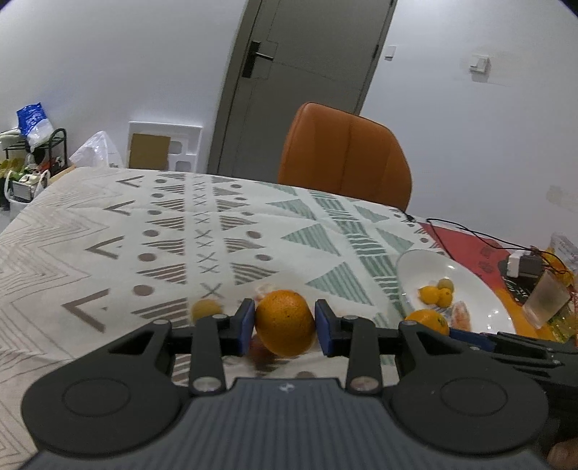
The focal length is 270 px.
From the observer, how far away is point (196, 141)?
1.454m

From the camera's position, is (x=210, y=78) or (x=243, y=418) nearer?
(x=243, y=418)

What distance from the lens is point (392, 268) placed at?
352 millimetres

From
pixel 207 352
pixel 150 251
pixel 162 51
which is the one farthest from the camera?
pixel 162 51

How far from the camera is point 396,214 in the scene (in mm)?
535

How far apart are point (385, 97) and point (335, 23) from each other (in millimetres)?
562

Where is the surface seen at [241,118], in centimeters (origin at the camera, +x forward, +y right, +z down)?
(145.8, -26.7, -72.8)

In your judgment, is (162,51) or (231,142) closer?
(162,51)

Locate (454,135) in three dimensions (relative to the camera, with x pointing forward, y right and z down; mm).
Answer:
(917, 715, -450)

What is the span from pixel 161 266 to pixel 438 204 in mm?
1124

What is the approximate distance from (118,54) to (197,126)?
2.304 feet

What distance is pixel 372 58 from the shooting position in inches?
54.18

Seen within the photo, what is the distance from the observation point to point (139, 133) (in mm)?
1300

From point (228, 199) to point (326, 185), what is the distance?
43.2 cm

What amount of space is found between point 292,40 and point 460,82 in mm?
950

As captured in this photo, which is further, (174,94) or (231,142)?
(231,142)

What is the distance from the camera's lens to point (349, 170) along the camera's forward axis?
0.796 meters

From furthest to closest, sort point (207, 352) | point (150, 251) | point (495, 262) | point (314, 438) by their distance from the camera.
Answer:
point (495, 262) → point (150, 251) → point (207, 352) → point (314, 438)

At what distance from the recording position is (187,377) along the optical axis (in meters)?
0.164

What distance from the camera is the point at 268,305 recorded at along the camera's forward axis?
0.440 feet

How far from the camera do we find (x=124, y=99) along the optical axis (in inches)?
46.90

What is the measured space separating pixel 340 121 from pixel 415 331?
0.760 m

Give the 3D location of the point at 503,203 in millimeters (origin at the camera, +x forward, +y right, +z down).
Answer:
(712, 764, -136)
